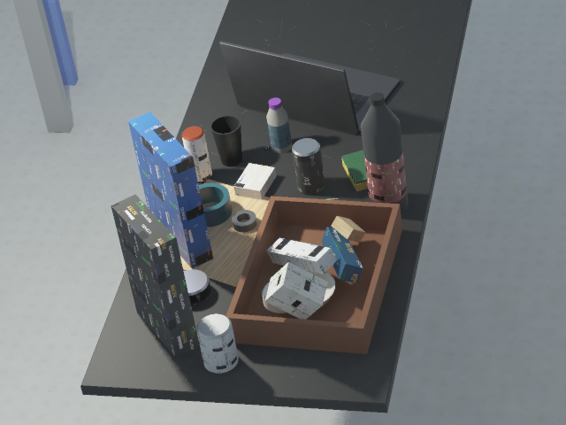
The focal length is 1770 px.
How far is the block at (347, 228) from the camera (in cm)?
391.5
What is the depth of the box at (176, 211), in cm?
400.3
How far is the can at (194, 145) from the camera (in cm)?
436.2
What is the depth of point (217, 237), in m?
4.063
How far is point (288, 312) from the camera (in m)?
3.727
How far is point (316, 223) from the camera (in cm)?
403.9
